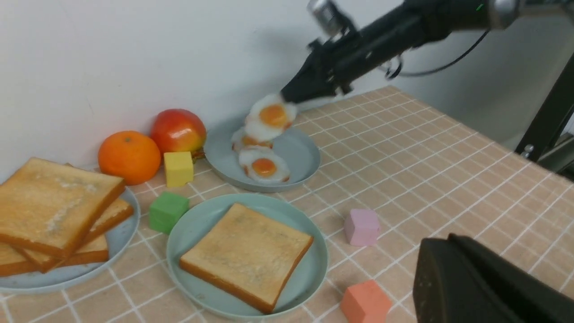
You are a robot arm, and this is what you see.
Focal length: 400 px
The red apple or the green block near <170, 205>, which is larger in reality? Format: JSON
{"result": "red apple"}

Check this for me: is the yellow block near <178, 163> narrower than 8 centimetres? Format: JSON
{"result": true}

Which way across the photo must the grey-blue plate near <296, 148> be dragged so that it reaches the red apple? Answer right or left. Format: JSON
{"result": "left"}

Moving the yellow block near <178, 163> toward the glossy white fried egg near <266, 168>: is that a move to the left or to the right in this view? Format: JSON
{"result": "right"}

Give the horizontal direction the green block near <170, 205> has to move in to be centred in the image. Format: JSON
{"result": "right"}

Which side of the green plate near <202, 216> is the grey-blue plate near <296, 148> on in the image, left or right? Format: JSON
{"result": "right"}

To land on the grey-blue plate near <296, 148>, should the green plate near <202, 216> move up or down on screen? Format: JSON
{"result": "up"}

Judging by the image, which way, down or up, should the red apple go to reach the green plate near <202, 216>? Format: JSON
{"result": "down"}

